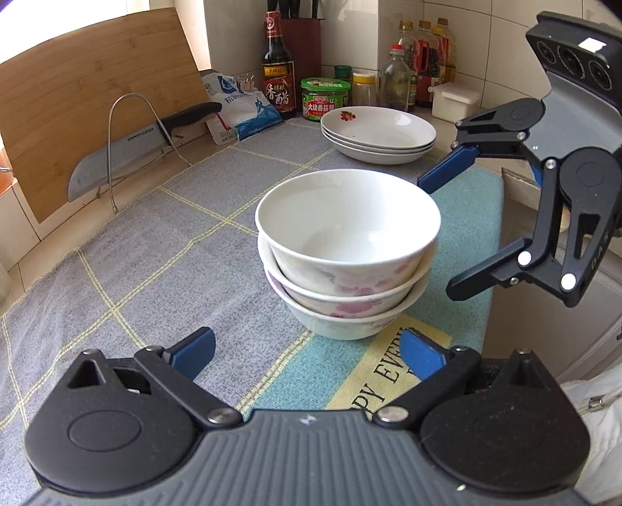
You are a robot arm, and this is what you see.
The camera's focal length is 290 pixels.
> What's the depth to pixel (398, 251)? Give it in centimeters.
~19.5 cm.
> Pixel (355, 180) vs pixel (296, 140): is the first one farther from the camera? True or false?
False.
> Of pixel (115, 351) and pixel (303, 136), which has the smaller depth?
Pixel (115, 351).
> Next: pixel (306, 219) or pixel (62, 222), which is closer to the camera?
Pixel (306, 219).
> How far would I have to move to get from pixel (306, 219) to pixel (296, 140) in a straight line? Give it in centimeters.
~32.6 cm.
> Any idea how far pixel (115, 351) is from pixel (398, 251)? Give it in centimeters.
~23.8 cm.
